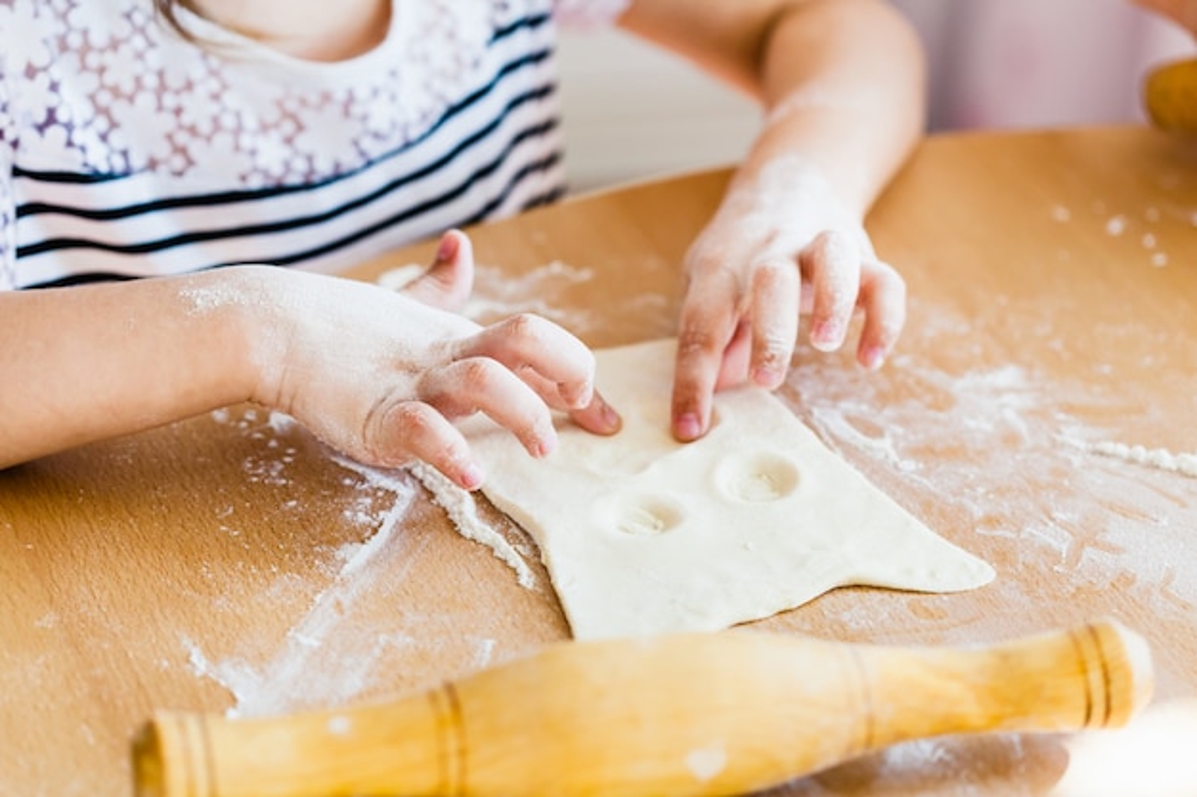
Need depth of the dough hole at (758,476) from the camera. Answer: Somewhere near 71.7 cm.
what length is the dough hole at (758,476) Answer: Approximately 2.7 cm.
